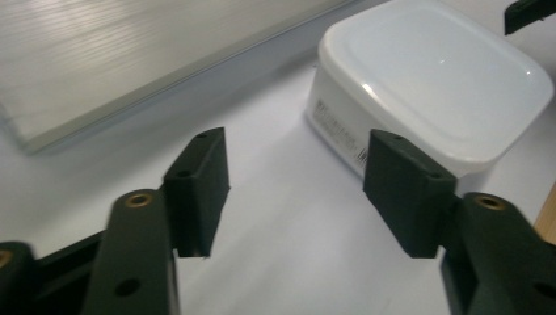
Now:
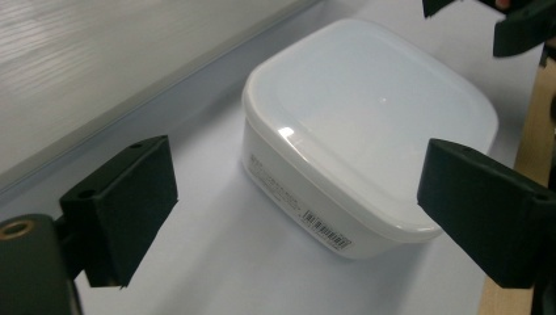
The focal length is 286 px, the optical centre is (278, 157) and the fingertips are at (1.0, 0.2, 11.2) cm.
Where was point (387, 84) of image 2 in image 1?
[446, 50]
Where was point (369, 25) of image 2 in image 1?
[432, 1]
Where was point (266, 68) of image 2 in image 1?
[342, 26]
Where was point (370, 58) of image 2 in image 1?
[432, 28]
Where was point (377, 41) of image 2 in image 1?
[439, 15]
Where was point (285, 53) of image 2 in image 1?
[358, 16]
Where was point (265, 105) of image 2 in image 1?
[342, 55]
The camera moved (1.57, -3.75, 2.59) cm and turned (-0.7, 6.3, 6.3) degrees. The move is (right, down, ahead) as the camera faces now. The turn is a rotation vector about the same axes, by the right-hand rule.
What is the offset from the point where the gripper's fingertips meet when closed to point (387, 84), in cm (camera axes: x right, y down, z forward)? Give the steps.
Same point in image 1: (446, 50)
Lens distortion: small
With the camera's turn undone = (446, 50) rotated by (0.7, -6.3, -6.3) degrees = (395, 37)
Shift in y = 37 − 84 = -47 px
Pixels from centre = 37 − 157 = -120 px
Depth = (focal length × move down − pixels from centre × move ahead) / shift = (286 × (-3.75) − (-120) × 2.59) / (-47) = (-1072.5 − (-310.8)) / (-47) = -761.7 / (-47) = 16.2 cm
Right of the camera = (x − centre x) × depth / focal length = (387 − 278) × 16.2 / 286 = 6.2 cm
Down from the camera = (y − centre y) × depth / focal length = (84 − 157) × 16.2 / 286 = -4.1 cm
Offset = (right, down, depth) − fingertips = (6.2, -4.1, 16.2) − (1.0, 0.2, 11.2) = (5.2, -4.3, 5.0) cm
Between the fingers? no
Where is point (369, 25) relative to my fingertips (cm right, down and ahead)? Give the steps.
Same point in image 1: (432, 1)
Lens distortion: small
With the camera's turn undone = (432, 1) rotated by (0.7, -6.3, -6.3) degrees = (377, -10)
Shift in y = -10 − 25 = -35 px
Pixels from centre = -10 − 157 = -167 px
Depth = (focal length × move down − pixels from centre × move ahead) / shift = (286 × (-3.75) − (-167) × 2.59) / (-35) = (-1072.5 − (-432.53)) / (-35) = -639.97 / (-35) = 18.3 cm
Right of the camera = (x − centre x) × depth / focal length = (369 − 278) × 18.3 / 286 = 5.8 cm
Down from the camera = (y − centre y) × depth / focal length = (25 − 157) × 18.3 / 286 = -8.4 cm
Offset = (right, down, depth) − fingertips = (5.8, -8.4, 18.3) − (1.0, 0.2, 11.2) = (4.8, -8.6, 7.1) cm
Between the fingers? no
